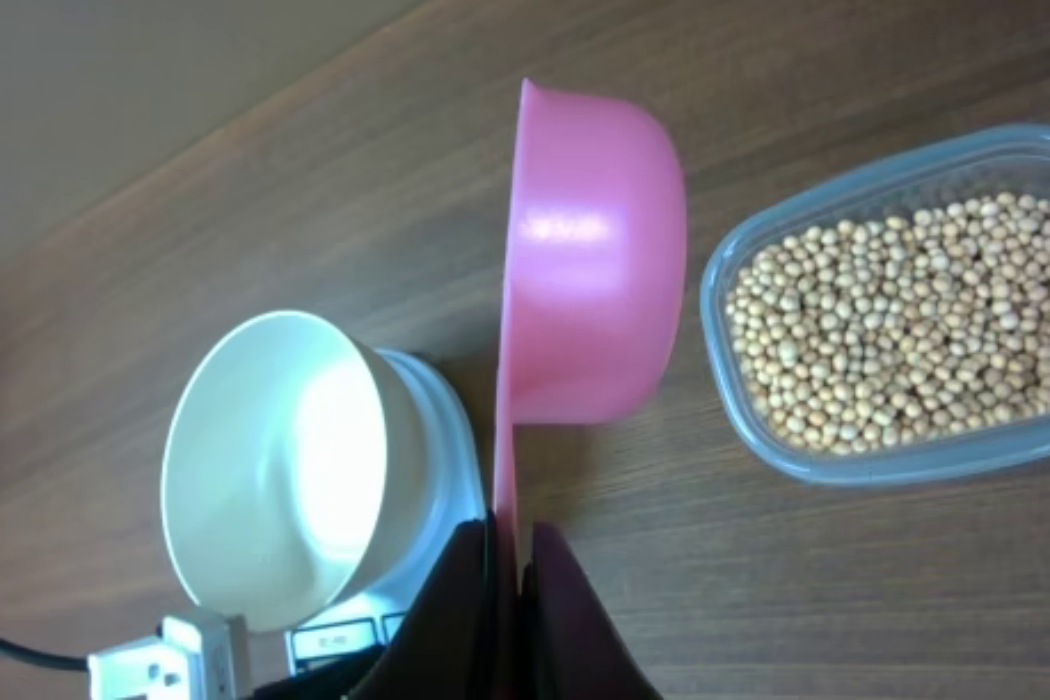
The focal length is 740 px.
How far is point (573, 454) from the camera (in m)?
0.414
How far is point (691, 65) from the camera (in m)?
0.434
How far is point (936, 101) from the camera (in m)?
0.360
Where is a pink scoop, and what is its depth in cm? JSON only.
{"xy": [616, 341], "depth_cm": 10.2}
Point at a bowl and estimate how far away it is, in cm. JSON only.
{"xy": [1044, 161], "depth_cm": 27.4}
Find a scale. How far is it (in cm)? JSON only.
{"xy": [358, 623], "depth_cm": 43.3}
